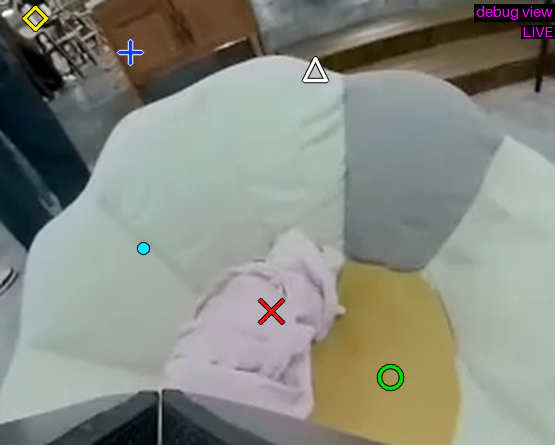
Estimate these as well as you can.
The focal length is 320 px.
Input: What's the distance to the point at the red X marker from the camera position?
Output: I'd say 13.9 inches.
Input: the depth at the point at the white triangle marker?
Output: It's roughly 21.6 inches from the lens.
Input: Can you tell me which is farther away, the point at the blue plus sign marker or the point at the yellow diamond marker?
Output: Looks like the point at the yellow diamond marker.
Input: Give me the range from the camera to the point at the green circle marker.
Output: 15.9 inches, roughly.
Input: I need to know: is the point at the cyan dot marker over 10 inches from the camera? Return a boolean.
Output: true
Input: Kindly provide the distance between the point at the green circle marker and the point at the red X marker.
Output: It comes to 7.5 inches.
